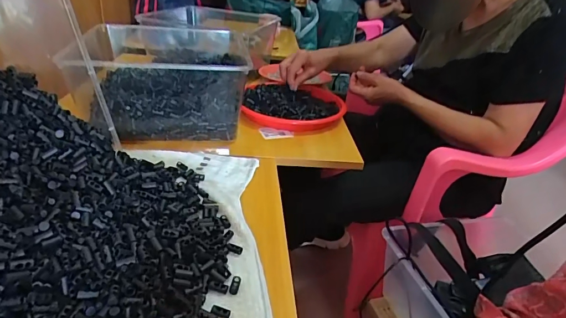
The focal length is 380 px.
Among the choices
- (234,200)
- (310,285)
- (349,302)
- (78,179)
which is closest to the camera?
(78,179)

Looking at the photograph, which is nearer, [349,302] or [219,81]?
[219,81]

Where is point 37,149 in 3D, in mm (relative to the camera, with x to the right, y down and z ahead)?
(-279, -10, 431)

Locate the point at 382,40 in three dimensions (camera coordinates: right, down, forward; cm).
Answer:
(26.2, -30.9, 99.2)

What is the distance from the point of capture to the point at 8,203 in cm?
37.2

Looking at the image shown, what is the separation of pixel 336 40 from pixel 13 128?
5.937 feet

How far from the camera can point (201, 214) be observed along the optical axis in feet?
1.578

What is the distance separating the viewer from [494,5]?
796 mm

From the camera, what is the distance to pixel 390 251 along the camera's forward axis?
0.717m

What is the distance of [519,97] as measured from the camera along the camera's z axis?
757mm

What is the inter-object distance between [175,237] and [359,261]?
51.0 cm

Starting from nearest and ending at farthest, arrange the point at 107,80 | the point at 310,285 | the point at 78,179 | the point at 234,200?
the point at 78,179, the point at 234,200, the point at 107,80, the point at 310,285

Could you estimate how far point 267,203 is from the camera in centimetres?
71.3

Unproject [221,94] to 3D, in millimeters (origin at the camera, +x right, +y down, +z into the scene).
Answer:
(-112, -118, 694)

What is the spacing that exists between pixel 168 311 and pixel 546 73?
783mm

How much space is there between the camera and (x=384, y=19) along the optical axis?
231.1 centimetres

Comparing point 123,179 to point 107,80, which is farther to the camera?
point 107,80

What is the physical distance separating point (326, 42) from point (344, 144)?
4.206ft

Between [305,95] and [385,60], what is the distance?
0.955 feet

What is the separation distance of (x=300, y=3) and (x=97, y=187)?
188.5 centimetres

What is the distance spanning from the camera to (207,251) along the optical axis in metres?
0.416

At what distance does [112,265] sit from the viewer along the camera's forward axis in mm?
360

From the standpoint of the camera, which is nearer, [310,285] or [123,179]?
[123,179]
